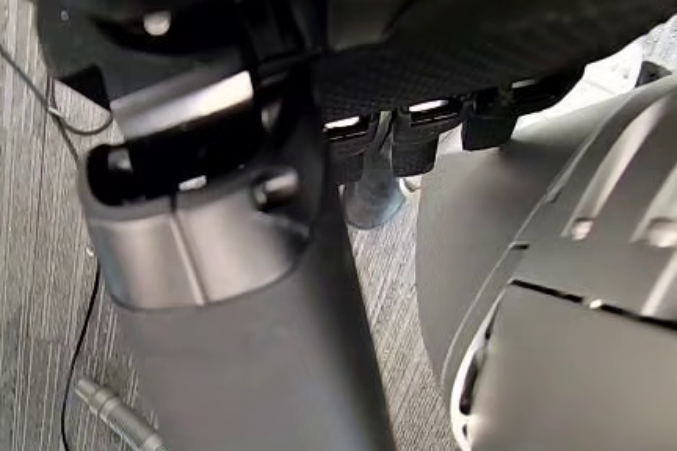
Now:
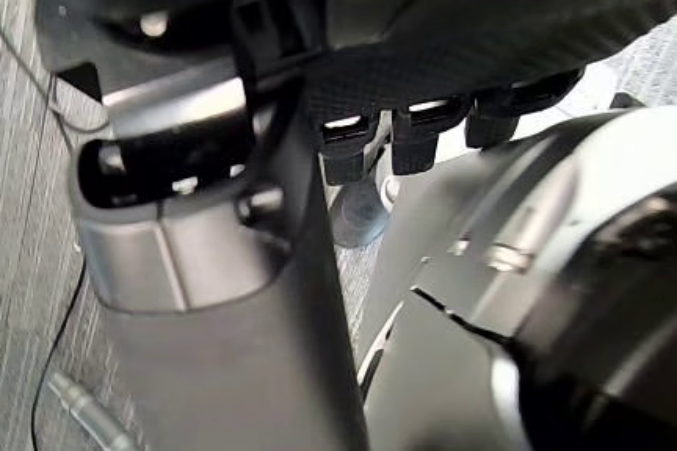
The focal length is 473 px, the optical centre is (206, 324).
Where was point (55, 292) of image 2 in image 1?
[72, 298]
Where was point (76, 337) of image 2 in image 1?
[97, 342]
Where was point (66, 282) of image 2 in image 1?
[82, 288]
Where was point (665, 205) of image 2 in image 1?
out of view
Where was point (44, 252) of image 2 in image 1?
[58, 259]
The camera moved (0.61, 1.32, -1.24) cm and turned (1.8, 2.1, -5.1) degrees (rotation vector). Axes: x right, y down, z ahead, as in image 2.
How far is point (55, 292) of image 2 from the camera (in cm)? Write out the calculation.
Same point in image 1: (72, 298)
Lens distortion: small
Without the rotation = (72, 298) rotated by (-1.8, -2.1, 5.1) degrees = (56, 300)
Shift in y = 300 - 292 = 8 px, too small to triangulate
Estimated depth ≈ 71.9 cm
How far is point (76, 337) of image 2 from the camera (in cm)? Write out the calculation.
Same point in image 1: (97, 342)
Lens distortion: small
Without the rotation = (97, 342) rotated by (-1.8, -2.1, 5.1) degrees = (77, 346)
Shift in y = 346 - 337 = 9 px, too small to triangulate
Estimated depth ≈ 73.2 cm
